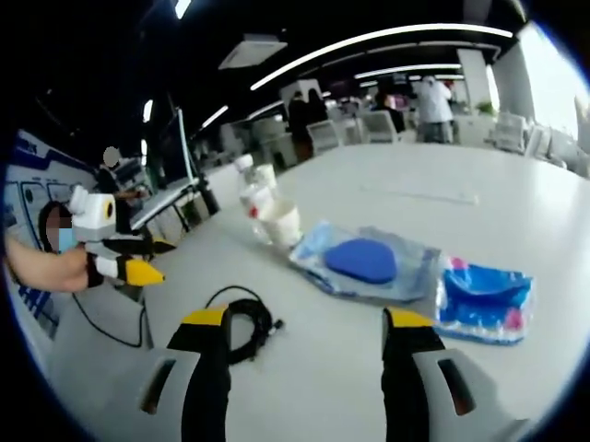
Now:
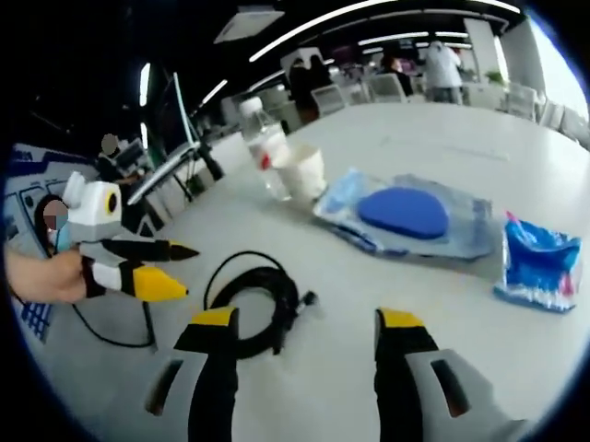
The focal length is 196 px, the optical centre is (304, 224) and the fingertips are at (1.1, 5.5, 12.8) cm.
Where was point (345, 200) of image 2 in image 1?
[315, 249]
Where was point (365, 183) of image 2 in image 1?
[333, 235]
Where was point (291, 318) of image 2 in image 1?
[264, 337]
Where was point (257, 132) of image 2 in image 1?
[248, 185]
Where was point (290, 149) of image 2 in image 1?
[274, 202]
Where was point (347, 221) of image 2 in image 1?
[314, 267]
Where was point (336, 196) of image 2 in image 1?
[309, 245]
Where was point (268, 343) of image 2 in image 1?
[247, 354]
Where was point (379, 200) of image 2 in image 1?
[343, 250]
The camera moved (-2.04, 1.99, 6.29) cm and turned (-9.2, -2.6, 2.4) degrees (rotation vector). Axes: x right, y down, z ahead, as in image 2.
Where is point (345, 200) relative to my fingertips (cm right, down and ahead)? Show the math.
Match in image 1: (315, 249)
Lens distortion: small
Without the rotation = (315, 249) rotated by (9.2, 2.6, -2.4) degrees = (324, 217)
Shift in x = 324 - 345 = -21 px
Pixels from centre = 324 - 304 = 20 px
Depth = (focal length × move right - pixels from centre × move ahead) / shift = (196 × (-2.04) - 20 × 6.29) / (-21) = (-399.84 - 125.8) / (-21) = -525.64 / (-21) = 25.0 cm
Right of the camera ≈ 5.4 cm
Down from the camera ≈ -3.2 cm
Offset = (right, down, depth) - fingertips = (5.4, -3.2, 25.0) - (1.1, 5.5, 12.8) = (4.3, -8.7, 12.2) cm
Between the fingers? no
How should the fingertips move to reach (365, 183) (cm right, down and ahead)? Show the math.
Match in image 1: (333, 235)
Lens distortion: too large to triangulate
Depth by eye ≈ 26.5 cm
Right of the camera ≈ 8.8 cm
Down from the camera ≈ -5.8 cm
Offset = (right, down, depth) - fingertips = (8.8, -5.8, 26.5) - (1.1, 5.5, 12.8) = (7.7, -11.3, 13.7) cm
Between the fingers? no
